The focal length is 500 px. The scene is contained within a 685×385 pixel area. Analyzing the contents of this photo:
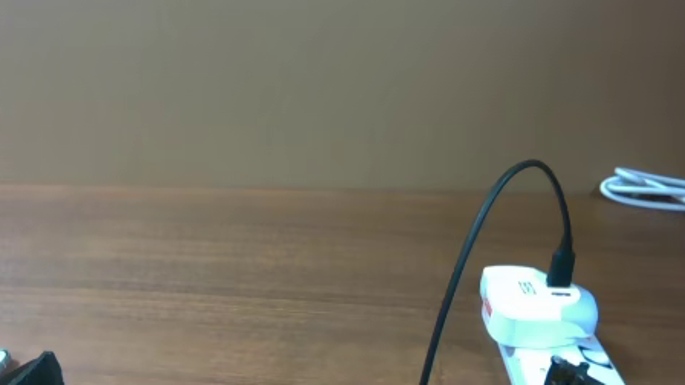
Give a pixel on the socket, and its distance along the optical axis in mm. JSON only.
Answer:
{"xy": [534, 310], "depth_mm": 334}

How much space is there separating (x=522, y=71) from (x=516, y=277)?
1.004 feet

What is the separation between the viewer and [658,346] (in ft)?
1.27

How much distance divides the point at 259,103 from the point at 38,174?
0.32 metres

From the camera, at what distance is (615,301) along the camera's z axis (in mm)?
438

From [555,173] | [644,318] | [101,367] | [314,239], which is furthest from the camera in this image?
[555,173]

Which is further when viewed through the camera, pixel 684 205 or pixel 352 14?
pixel 684 205

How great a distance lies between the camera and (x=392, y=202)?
0.61 metres

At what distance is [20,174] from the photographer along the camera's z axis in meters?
0.64

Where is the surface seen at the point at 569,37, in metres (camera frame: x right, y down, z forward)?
(0.249, -0.171, 0.569)

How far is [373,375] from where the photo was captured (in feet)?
1.14

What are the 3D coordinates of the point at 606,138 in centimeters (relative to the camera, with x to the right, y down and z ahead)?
(31.3, -6.4, 61.7)

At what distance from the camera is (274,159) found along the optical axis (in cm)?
62.9

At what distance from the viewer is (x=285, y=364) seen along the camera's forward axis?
0.35 m

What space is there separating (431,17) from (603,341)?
0.36m

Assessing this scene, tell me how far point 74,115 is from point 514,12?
53.8 centimetres

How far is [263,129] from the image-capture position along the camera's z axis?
24.13 inches

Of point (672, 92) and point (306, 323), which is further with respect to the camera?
point (672, 92)

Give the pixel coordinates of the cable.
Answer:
(438, 333)
